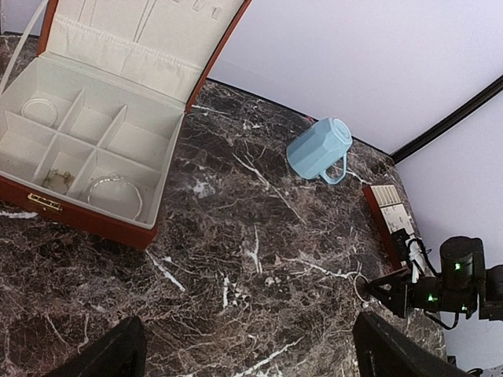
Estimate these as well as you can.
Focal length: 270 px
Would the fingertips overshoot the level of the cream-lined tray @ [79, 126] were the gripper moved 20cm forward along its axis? nope
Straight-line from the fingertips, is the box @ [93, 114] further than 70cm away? nope
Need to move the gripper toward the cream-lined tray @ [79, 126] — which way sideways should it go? left
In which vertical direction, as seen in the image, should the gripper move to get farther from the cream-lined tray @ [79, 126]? down
